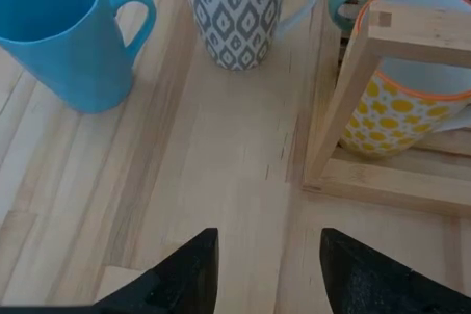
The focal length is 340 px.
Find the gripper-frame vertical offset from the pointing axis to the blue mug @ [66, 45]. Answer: Shift 7.0 cm up.
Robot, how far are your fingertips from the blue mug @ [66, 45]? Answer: My estimate: 21.6 cm.
